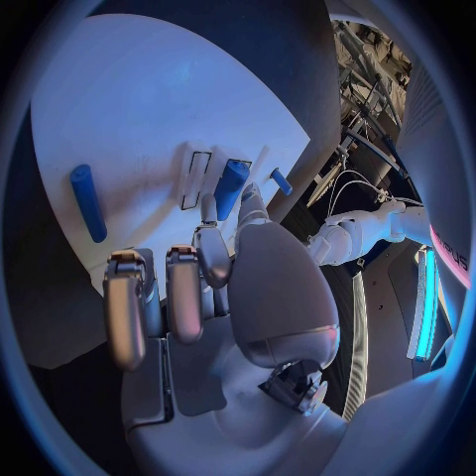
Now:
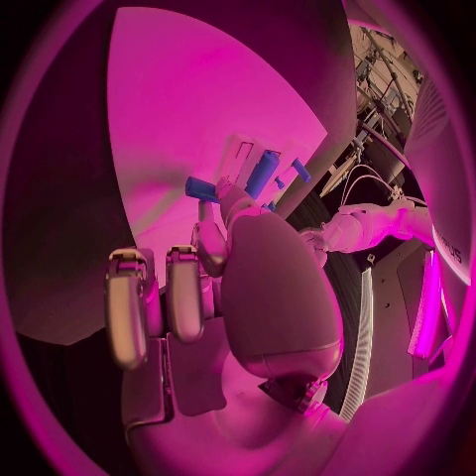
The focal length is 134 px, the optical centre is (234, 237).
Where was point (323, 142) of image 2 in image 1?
[307, 149]
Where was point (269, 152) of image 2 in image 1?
[235, 162]
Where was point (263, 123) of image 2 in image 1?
[225, 127]
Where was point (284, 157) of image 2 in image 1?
[258, 167]
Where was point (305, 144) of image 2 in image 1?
[286, 152]
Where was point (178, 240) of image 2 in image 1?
hidden
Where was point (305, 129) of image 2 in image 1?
[284, 134]
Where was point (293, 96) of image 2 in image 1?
[263, 92]
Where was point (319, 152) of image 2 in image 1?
[303, 161]
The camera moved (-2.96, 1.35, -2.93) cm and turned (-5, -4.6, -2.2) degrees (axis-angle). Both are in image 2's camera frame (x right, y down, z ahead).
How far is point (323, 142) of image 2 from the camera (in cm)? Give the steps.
Same point in image 1: (307, 149)
Lens distortion: too large to triangulate
Estimated depth ~ 27.3 cm
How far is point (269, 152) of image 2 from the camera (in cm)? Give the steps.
Same point in image 1: (235, 162)
Lens distortion: too large to triangulate
Estimated depth ~ 14.9 cm
